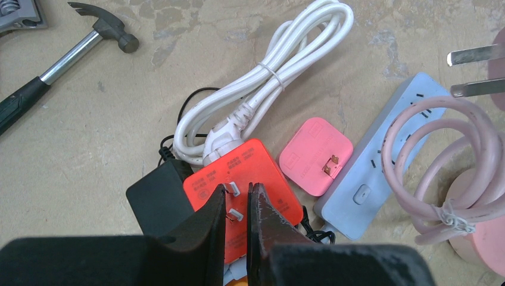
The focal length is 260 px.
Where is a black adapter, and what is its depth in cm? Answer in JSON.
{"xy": [162, 208], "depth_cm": 17.8}
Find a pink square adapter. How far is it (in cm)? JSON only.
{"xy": [316, 153], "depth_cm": 23.9}
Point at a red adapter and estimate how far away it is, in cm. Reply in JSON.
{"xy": [246, 166], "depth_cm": 15.7}
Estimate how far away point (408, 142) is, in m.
0.193
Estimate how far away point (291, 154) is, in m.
0.234
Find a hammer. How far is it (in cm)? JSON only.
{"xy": [16, 104], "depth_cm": 21.8}
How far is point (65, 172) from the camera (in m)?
0.227
